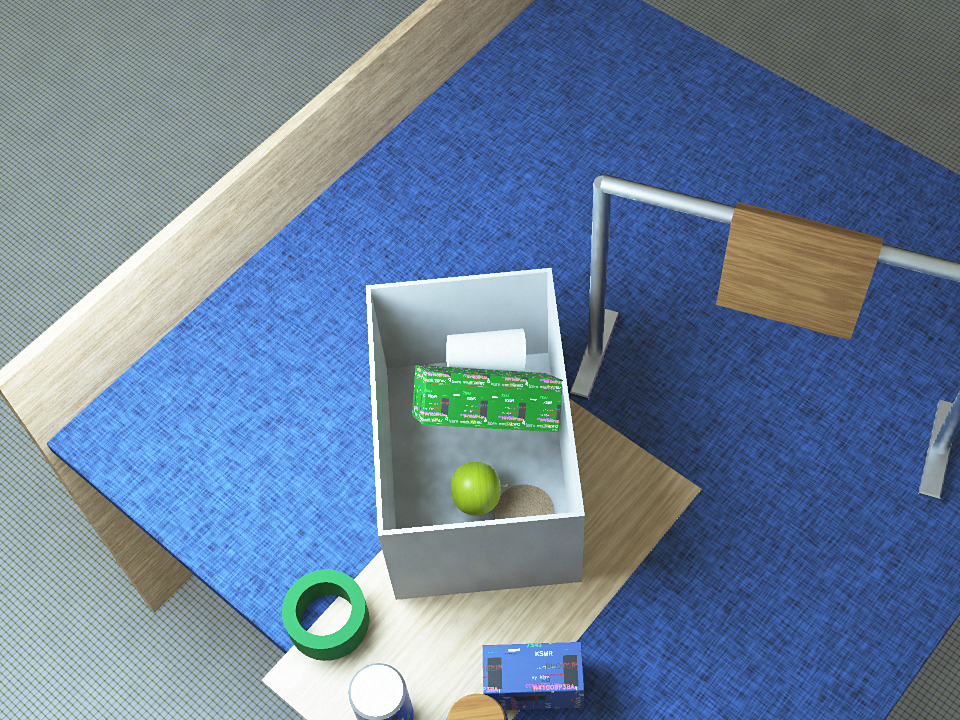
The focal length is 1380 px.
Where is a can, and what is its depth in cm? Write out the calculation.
Position in the image: (380, 694)
Opposite edges: (348, 691), (407, 691)
Apparent size = 407 - 348 = 59 px
True size ≈ 7.5 cm
Depth = focal length × true size / apparent size = 1380 × 7.5 / 59 = 175.4 cm
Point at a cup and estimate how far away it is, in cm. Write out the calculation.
Position in the image: (488, 350)
Opposite edges: (446, 350), (525, 350)
Apparent size = 525 - 446 = 79 px
True size ≈ 10.9 cm
Depth = focal length × true size / apparent size = 1380 × 10.9 / 79 = 190.4 cm
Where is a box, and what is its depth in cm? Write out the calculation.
Position in the image: (486, 398)
Opposite edges: (413, 394), (560, 403)
Apparent size = √((560 - 413)² + (403 - 394)²) = 147 px
True size ≈ 19.6 cm
Depth = focal length × true size / apparent size = 1380 × 19.6 / 147 = 184.0 cm
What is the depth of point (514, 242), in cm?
222.8
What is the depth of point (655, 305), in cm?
215.3
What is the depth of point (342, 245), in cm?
224.1
